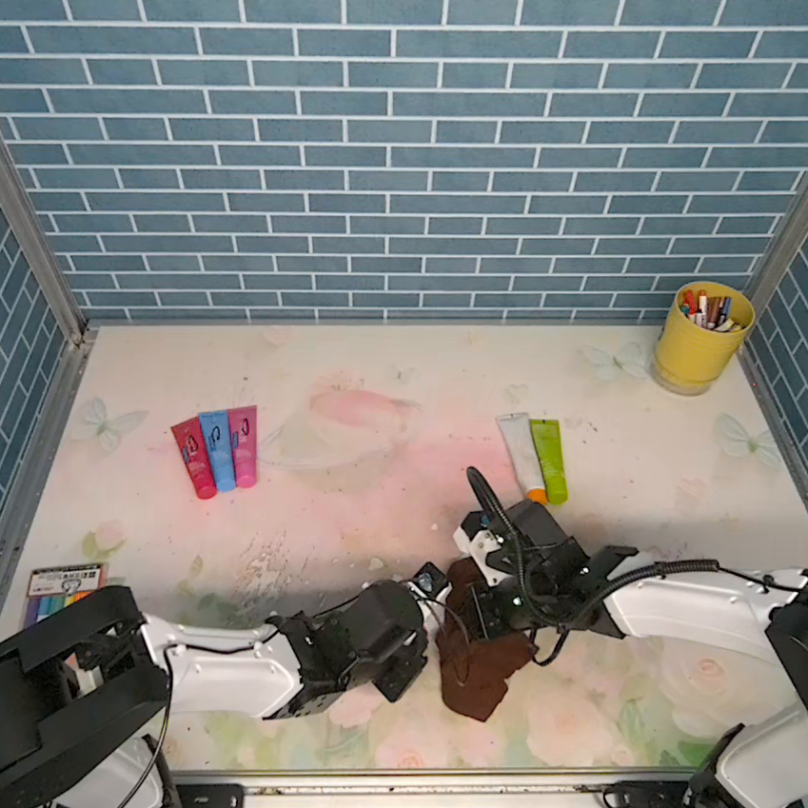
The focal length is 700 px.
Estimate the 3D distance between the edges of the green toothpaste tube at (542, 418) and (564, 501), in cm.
14.1
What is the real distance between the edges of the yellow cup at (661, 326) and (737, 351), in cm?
11.7
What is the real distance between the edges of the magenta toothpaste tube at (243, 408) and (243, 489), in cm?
13.9
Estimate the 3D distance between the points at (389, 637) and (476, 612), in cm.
14.7
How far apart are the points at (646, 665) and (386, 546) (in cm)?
35.9
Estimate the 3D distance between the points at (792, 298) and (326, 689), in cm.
96.7
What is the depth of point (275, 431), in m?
1.09
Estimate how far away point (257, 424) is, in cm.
109.5
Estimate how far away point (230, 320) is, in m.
1.27
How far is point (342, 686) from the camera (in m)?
0.67
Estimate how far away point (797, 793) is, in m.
0.58
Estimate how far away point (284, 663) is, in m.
0.60
